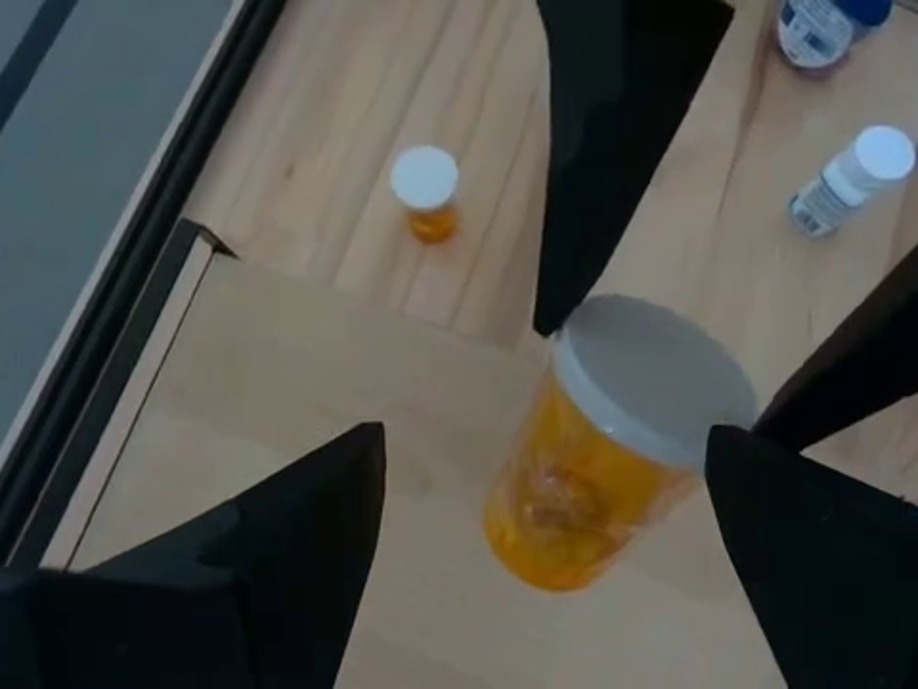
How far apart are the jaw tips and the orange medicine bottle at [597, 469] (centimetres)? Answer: 2.4 cm
